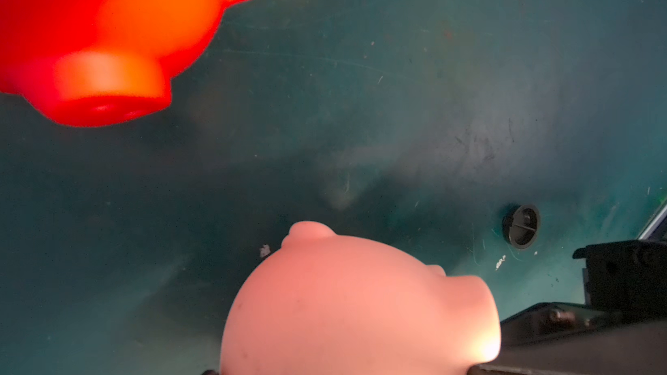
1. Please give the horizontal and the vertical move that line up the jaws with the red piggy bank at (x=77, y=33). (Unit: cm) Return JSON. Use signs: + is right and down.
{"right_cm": -5.5, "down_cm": -9.3}
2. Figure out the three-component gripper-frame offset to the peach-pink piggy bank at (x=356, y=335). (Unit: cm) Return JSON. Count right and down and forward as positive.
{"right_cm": 0.5, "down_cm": -2.0, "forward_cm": -0.7}
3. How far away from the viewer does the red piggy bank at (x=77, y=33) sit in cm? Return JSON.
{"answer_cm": 5.7}
